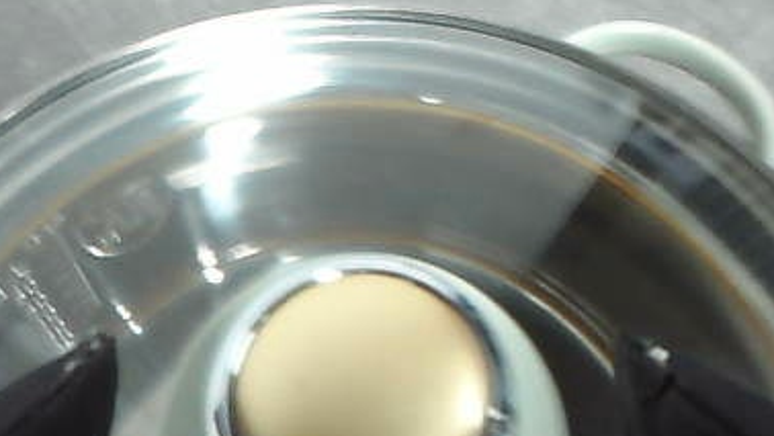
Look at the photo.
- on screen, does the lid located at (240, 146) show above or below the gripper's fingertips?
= above
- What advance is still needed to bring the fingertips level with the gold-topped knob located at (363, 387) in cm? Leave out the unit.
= 0.5
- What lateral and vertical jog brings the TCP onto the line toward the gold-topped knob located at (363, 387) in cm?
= 0.0 to the left, 0.8 down
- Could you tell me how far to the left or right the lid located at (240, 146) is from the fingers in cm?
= 3.4 to the left
